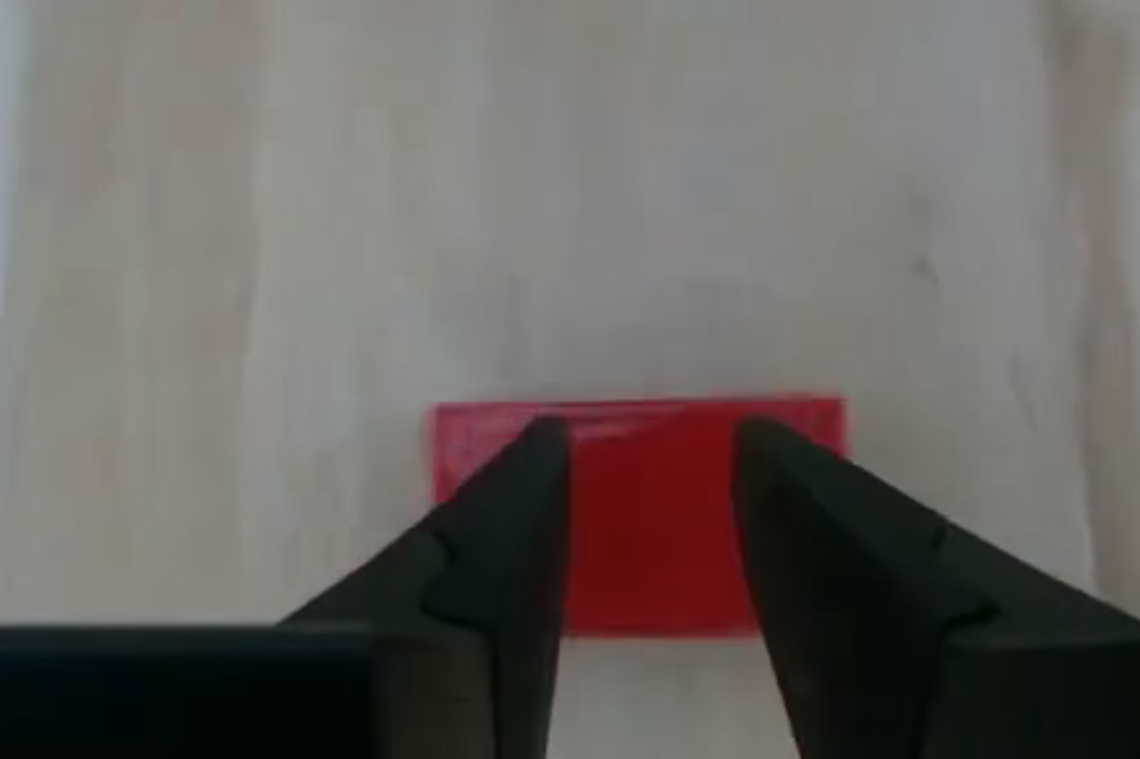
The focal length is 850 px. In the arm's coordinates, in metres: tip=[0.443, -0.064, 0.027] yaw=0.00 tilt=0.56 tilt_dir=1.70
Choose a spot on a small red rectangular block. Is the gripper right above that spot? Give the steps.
Small red rectangular block: at (644, 529)
Going straight down, the gripper lands at: (645, 448)
Error right in the image ≈ 0.000 m
Error up in the image ≈ -0.012 m
Image right, in the arm's axes = (cos(yaw), sin(yaw)) = (cos(0.00), sin(0.00)) = (1.000, 0.000)
Image up, in the arm's axes = (-sin(yaw), cos(yaw)) = (0.000, 1.000)
Move = error right × image right + error up × image up = 0.000 × (1.000, 0.000) + (-0.012) × (0.000, 1.000) = (0.000, -0.012) m
New position = tip + move = (0.443, -0.064) + (0.000, -0.012) = (0.443, -0.076) m
Distance to move = √(0.000² + (-0.012)²) = 0.012 m
Lined up (within 0.02 m)? 0.012 < 0.02, so yes
